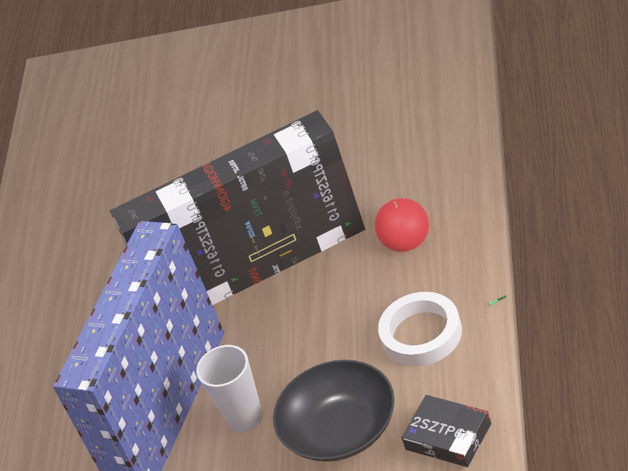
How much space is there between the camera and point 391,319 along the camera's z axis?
7.662 ft

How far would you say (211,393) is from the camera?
2.24m

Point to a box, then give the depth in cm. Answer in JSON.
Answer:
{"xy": [256, 206], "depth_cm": 238.9}

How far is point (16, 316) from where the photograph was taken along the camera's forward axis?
8.353ft

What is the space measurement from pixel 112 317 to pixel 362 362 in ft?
1.06

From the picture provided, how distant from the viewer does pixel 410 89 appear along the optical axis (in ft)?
8.77

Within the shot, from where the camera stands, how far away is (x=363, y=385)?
2.28 metres

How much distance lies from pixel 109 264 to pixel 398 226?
44.2 cm

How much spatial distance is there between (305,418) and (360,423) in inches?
2.86

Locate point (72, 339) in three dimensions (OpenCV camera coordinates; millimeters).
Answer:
(-331, 143, 2487)

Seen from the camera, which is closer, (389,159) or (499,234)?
(499,234)

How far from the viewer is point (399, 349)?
2.29 metres

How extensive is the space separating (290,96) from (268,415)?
610mm

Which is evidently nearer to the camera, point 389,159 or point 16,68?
point 389,159

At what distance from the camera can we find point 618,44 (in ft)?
12.95

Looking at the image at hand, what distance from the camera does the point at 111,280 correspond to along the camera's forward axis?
7.324 feet

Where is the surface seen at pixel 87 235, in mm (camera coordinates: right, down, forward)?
(-328, 1, 2626)

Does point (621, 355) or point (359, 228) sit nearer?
point (359, 228)
